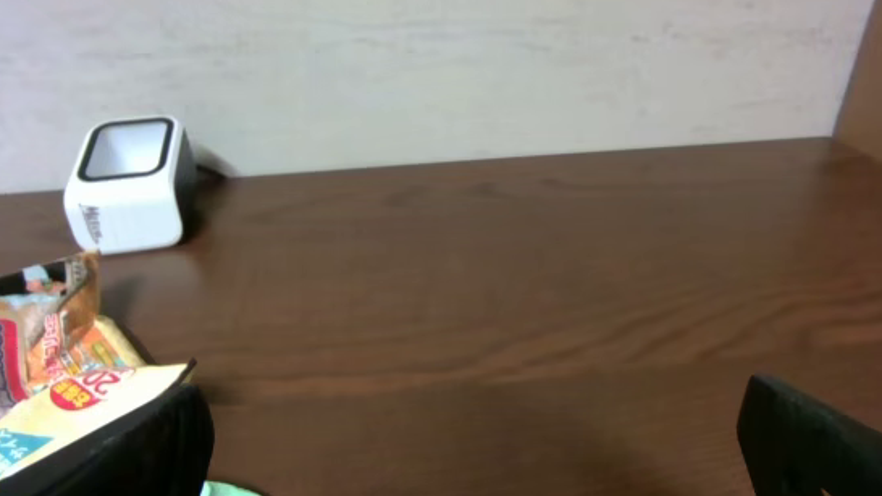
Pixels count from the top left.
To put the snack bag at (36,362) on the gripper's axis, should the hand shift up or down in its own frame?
down
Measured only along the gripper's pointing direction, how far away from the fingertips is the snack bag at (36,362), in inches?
7.3
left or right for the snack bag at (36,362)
left
